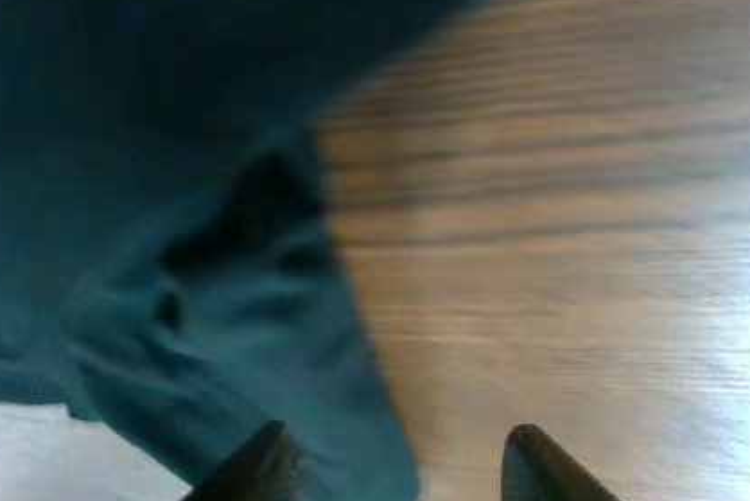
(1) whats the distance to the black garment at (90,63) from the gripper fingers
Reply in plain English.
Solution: The gap from the gripper tips to the black garment at (90,63) is around 11.8 centimeters.
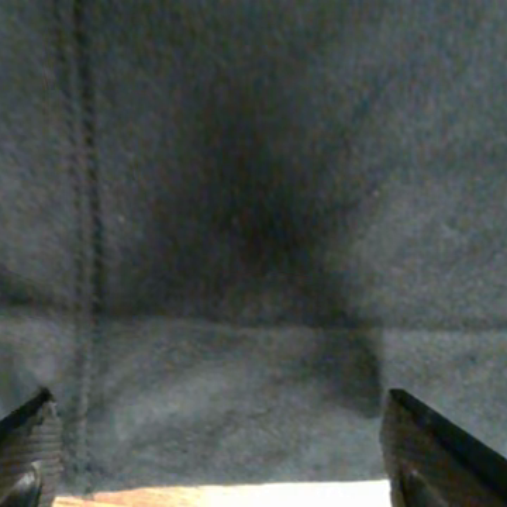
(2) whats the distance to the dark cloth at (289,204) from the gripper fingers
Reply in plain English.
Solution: The gap from the gripper tips to the dark cloth is around 4.6 centimeters.
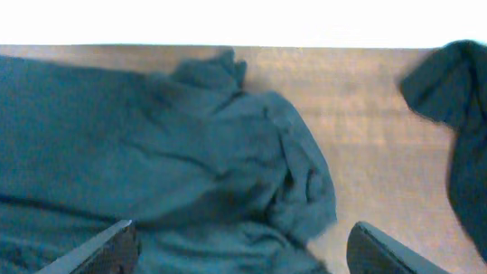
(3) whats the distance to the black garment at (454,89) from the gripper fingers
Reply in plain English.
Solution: The gap from the gripper tips to the black garment at (454,89) is around 38.5 centimeters.
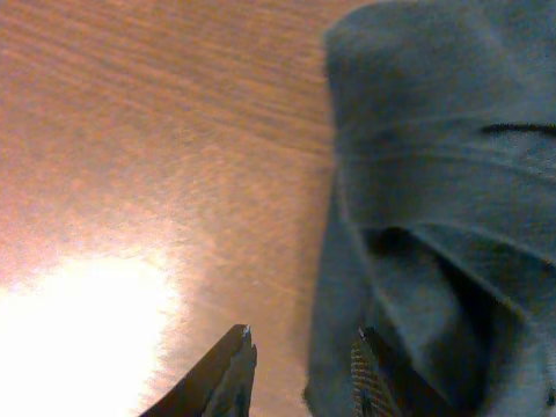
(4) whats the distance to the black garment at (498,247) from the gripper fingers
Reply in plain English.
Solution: The gap from the gripper tips to the black garment at (498,247) is around 5.8 centimeters.
